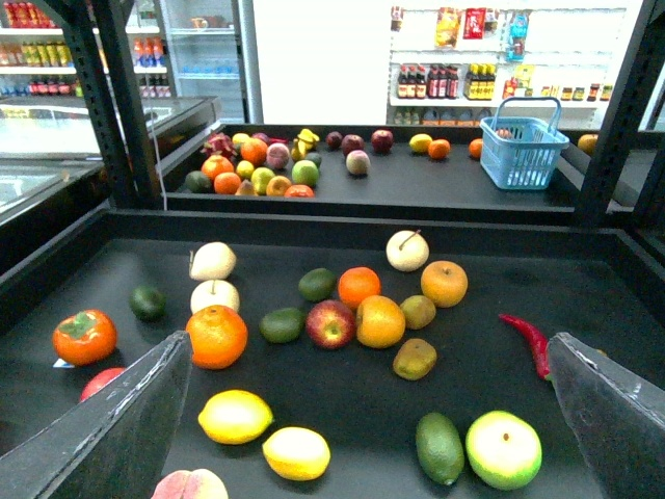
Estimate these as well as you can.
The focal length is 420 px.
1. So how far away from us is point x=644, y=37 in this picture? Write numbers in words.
Seventy-four centimetres
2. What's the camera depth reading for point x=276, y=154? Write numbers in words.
One hundred forty centimetres
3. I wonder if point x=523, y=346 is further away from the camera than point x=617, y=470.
Yes
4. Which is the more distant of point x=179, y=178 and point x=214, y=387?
Point x=179, y=178
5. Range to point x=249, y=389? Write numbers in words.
Sixty-three centimetres
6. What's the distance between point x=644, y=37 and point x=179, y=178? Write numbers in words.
One hundred twenty-one centimetres
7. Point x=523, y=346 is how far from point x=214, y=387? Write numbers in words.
Fifty-one centimetres
